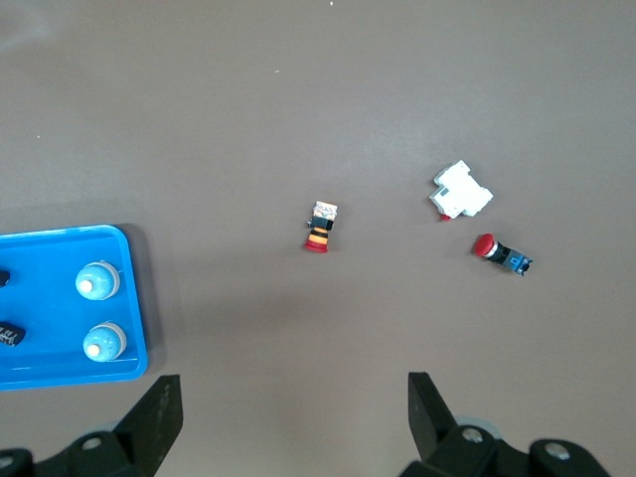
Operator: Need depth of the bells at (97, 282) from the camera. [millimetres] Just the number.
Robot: 606
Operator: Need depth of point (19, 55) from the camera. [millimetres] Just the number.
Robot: 607
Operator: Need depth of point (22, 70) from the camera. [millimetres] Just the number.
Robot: 610
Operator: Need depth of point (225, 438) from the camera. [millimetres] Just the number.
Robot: 677
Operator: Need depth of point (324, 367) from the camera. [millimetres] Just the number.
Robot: 649
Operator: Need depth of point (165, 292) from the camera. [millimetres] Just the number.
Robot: 646
